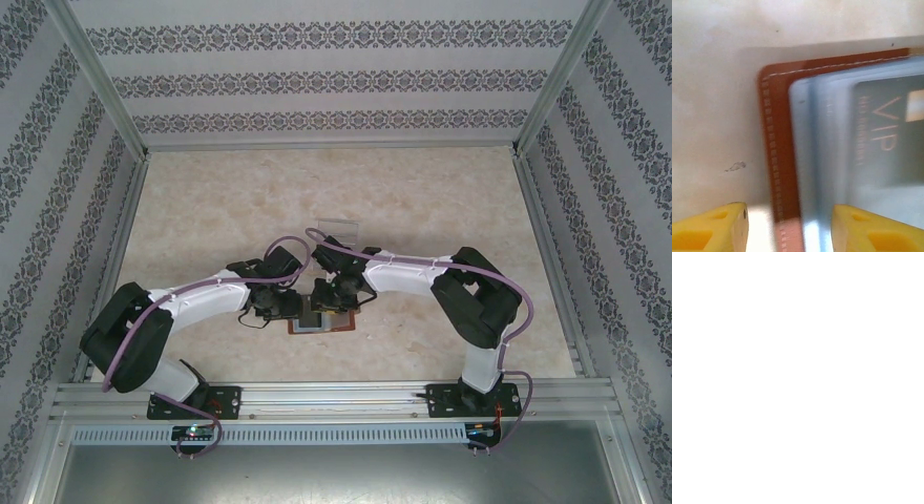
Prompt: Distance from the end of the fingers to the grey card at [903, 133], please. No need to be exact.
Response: 2 inches

